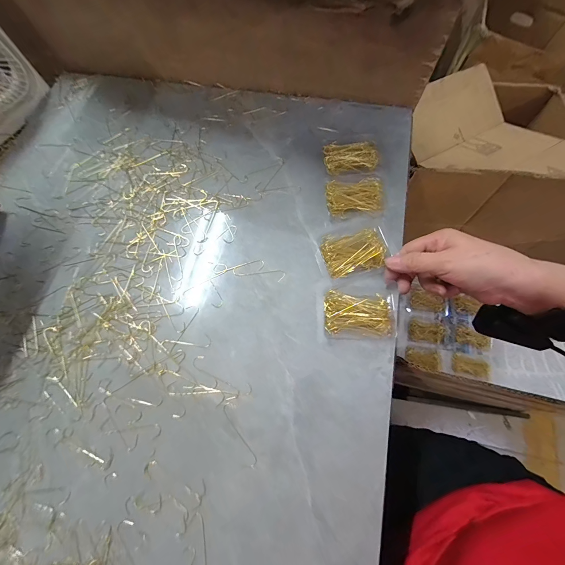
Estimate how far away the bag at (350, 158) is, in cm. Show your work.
Opposite edges: (323, 161), (378, 155)
Physical size ≈ 7.5 cm
Apparent size = √((378 − 323)² + (161 − 155)²) = 55 px
Focal length ≈ 290 px
Depth = focal length × physical size ÷ apparent size = 290 × 7.5 ÷ 55 = 39.5 cm
